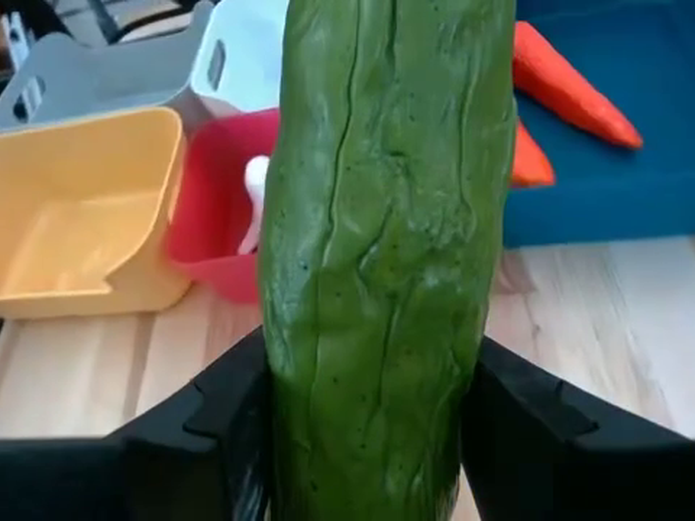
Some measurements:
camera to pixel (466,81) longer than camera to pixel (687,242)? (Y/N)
N.
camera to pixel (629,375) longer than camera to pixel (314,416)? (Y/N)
Y.
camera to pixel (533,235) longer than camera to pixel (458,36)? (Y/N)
Y.
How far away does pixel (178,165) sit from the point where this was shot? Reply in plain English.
The camera is 0.313 metres from pixel (178,165).
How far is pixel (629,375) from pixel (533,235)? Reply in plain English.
0.095 metres or so.
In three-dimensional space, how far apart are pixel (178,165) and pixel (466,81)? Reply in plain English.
~0.276 metres
